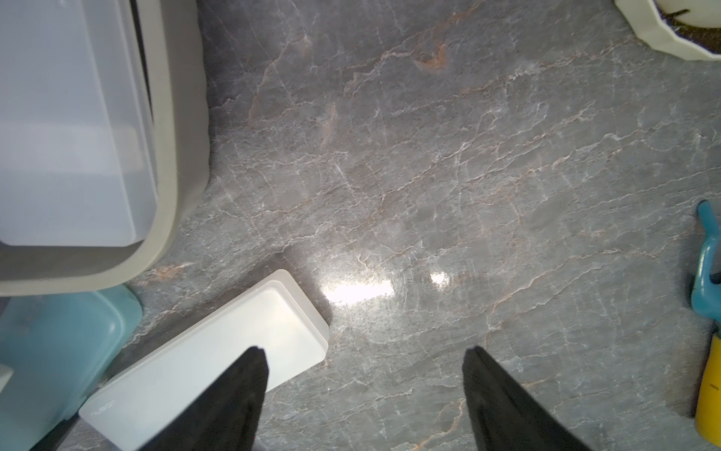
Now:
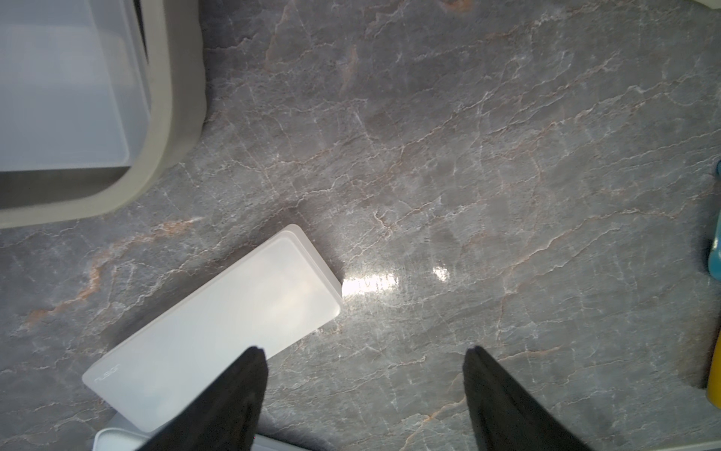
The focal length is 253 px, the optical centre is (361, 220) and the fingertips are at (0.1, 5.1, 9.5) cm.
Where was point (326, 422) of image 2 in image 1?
[317, 450]
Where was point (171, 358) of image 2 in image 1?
[164, 396]
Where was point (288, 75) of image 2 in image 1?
[270, 132]
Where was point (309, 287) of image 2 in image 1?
[295, 332]
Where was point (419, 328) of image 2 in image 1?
[405, 363]
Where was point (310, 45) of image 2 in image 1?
[291, 103]
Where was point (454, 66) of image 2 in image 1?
[431, 119]
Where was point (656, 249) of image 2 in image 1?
[638, 287]
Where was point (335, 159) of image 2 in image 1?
[318, 207]
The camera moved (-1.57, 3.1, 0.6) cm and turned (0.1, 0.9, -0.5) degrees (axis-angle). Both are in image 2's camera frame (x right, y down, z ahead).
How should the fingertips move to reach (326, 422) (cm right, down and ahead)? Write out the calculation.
Match in image 1: (317, 450)
Lens distortion: small, but non-square pixels can throw off triangulation
Depth: about 23.9 cm
Right of the camera: about -3.3 cm
Down from the camera: about 17.9 cm
Offset = (right, down, depth) - fingertips = (-3.3, 17.9, 23.9) - (0.1, 5.1, 9.5) = (-3.4, 12.8, 14.4) cm
Is that point where the fingertips would close? no
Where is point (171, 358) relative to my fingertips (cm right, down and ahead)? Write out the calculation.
Match in image 1: (164, 396)
Lens distortion: small, but non-square pixels can throw off triangulation
Depth: about 18.5 cm
Right of the camera: about -14.0 cm
Down from the camera: about 9.5 cm
Offset = (right, down, depth) - fingertips = (-14.0, 9.5, 18.5) - (0.1, 5.1, 9.5) = (-14.1, 4.4, 9.0) cm
Is that point where the fingertips would close? no
